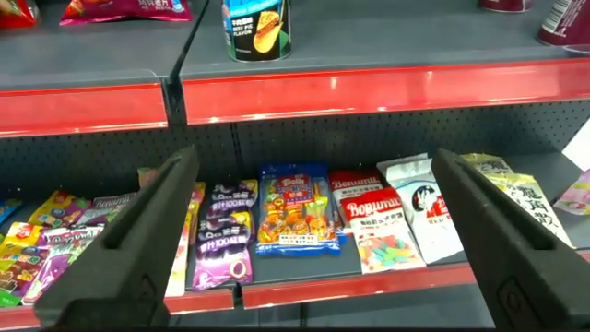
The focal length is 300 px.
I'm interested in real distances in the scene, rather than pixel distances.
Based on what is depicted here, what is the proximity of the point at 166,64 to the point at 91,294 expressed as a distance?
0.272m

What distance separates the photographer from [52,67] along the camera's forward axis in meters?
0.292

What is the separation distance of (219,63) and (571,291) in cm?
28.9

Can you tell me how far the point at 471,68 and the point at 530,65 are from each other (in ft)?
0.200

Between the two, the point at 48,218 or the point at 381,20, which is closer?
the point at 381,20

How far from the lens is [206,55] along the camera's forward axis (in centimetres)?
30.2

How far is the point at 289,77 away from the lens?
0.909 feet

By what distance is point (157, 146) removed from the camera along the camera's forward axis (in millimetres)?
687

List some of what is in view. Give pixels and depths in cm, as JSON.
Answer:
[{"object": "sweet packets", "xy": [295, 211], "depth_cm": 63.1}]

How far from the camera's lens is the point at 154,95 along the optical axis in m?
0.274

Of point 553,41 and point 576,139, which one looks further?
point 576,139

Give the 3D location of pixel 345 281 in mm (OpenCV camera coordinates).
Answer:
(95, 209, 569)

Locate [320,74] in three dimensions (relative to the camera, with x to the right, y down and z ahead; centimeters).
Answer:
(2.4, -9.0, 27.8)

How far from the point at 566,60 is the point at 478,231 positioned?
0.316 metres

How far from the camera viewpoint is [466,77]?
292 millimetres

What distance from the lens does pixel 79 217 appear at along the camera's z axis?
67.7 centimetres

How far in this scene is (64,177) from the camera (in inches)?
28.24

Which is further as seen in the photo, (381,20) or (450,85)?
(381,20)
